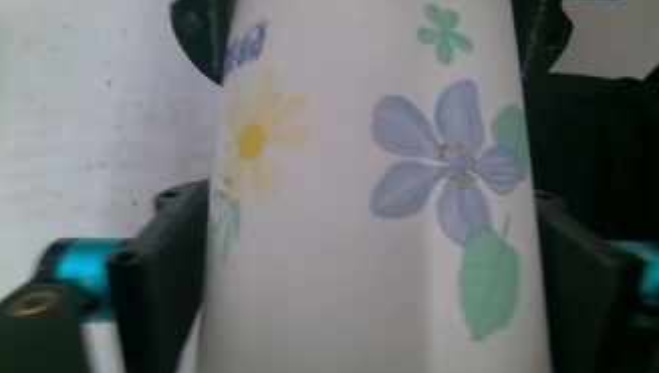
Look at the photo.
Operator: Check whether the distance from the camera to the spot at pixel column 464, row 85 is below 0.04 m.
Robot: no
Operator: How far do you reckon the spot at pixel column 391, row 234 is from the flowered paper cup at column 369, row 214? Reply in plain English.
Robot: The direct distance between the spot at pixel column 391, row 234 and the flowered paper cup at column 369, row 214 works out to 0.005 m.
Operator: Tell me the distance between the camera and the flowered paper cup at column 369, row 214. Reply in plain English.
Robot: Relative to the camera, the flowered paper cup at column 369, row 214 sits at a depth of 0.068 m.
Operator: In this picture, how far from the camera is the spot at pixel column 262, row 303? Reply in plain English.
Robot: The camera sees the spot at pixel column 262, row 303 at a depth of 0.067 m.
